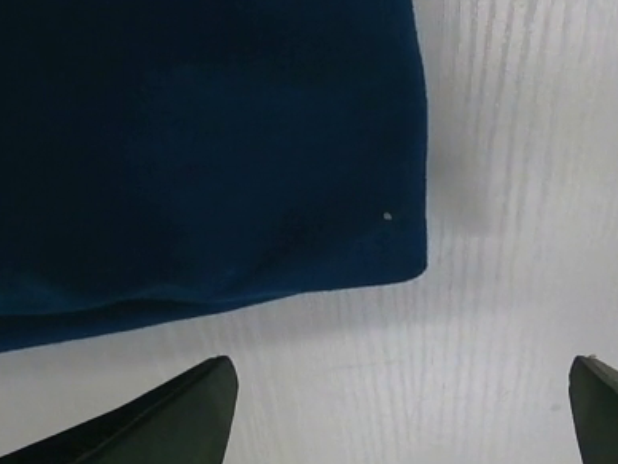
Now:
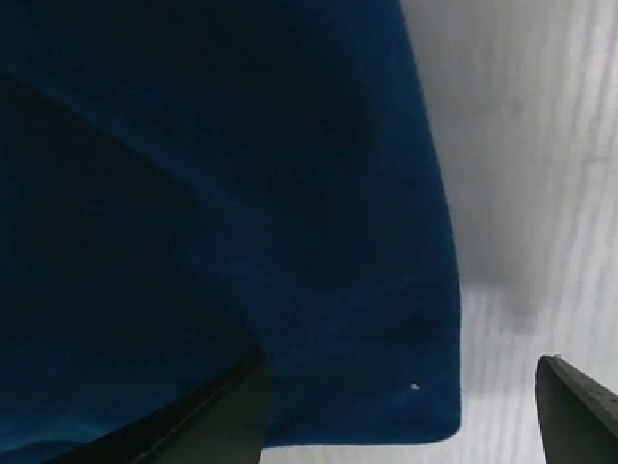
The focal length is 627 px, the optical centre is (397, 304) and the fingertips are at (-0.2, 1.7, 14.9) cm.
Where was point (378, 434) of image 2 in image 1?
[343, 276]
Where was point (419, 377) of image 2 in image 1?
[388, 206]
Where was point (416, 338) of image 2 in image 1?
[385, 157]
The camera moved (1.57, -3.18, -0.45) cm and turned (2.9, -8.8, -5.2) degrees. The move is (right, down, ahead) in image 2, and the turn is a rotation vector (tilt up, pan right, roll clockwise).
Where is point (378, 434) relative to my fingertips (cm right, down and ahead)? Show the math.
Same point in image 1: (343, 276)
Lens distortion: small
With the camera's turn undone = (343, 276) rotated by (-2.9, 8.8, 5.2) degrees = (441, 307)
Parallax in y = 307 − 434 = -127 px
Pixels from centre = 307 − 304 = 3 px
Depth = (focal length × move down − pixels from centre × move ahead) ÷ parallax = (627 × (-3.18) − 3 × (-0.45)) ÷ (-127) = (-1993.86 − (-1.35)) ÷ (-127) = -1992.51 ÷ (-127) = 15.7 cm
Right of the camera = (x − centre x) × depth ÷ focal length = (378 − 397) × 15.7 ÷ 627 = -0.5 cm
Down from the camera = (y − centre y) × depth ÷ focal length = (434 − 304) × 15.7 ÷ 627 = 3.3 cm
Offset = (right, down, depth) − fingertips = (-0.5, 3.3, 15.7) − (-0.2, 1.7, 14.9) = (-0.3, 1.6, 0.8) cm
Between the fingers? maybe
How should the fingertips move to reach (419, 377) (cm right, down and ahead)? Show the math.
Same point in image 1: (388, 206)
Lens distortion: small
With the camera's turn undone = (388, 206) rotated by (-2.9, 8.8, 5.2) degrees = (492, 241)
Parallax in y = 241 − 377 = -136 px
Pixels from centre = 241 − 304 = -63 px
Depth = (focal length × move down − pixels from centre × move ahead) ÷ parallax = (627 × (-3.18) − (-63) × (-0.45)) ÷ (-136) = (-1993.86 − 28.35) ÷ (-136) = -2022.21 ÷ (-136) = 14.9 cm
Right of the camera = (x − centre x) × depth ÷ focal length = (419 − 397) × 14.9 ÷ 627 = 0.5 cm
Down from the camera = (y − centre y) × depth ÷ focal length = (377 − 304) × 14.9 ÷ 627 = 1.7 cm
Offset = (right, down, depth) − fingertips = (0.5, 1.7, 14.9) − (-0.2, 1.7, 14.9) = (0.7, 0.0, 0.0) cm
Between the fingers? yes
